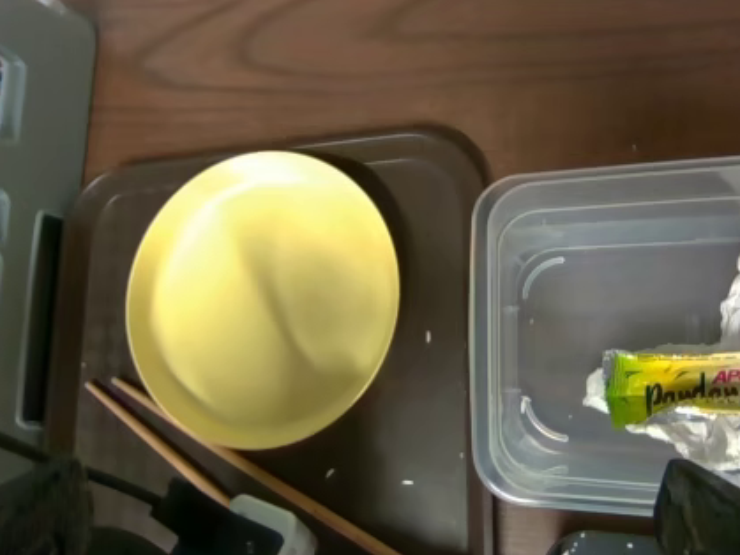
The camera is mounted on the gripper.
Operator: How far does the TCP still need to travel forward to reach the level of the chopstick at [149, 435]? I need it in mm.
Robot: 236
Operator: To grab the chopstick at [149, 435], do I steer left or right?
Robot: left
